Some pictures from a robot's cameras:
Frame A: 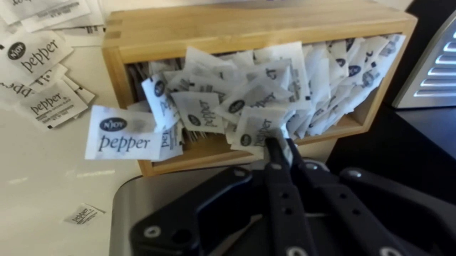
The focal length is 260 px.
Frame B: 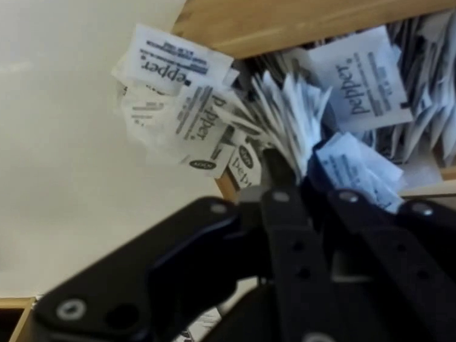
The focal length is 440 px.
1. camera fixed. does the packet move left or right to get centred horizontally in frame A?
right
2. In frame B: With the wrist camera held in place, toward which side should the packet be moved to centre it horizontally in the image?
left
